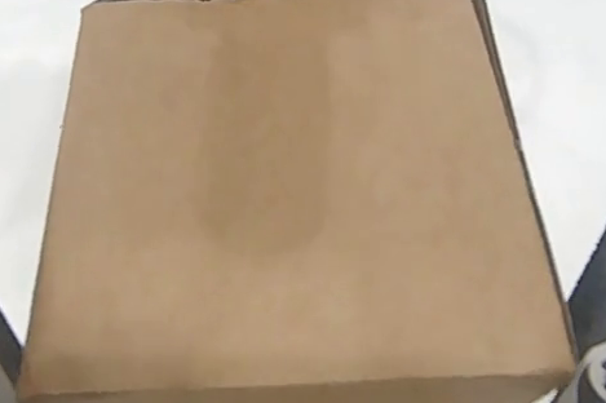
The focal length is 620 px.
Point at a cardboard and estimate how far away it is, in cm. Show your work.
Pixel: (296, 251)
Opposite edges: (48, 217), (530, 192)
Span in the image = √((530 - 48)² + (217 - 192)²) = 483 px
True span ≈ 8.1 cm
Depth = focal length · true span / span in the image = 620 · 8.1 / 483 = 10.4 cm
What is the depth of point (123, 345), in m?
0.092
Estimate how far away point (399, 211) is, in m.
0.101
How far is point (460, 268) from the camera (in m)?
0.095
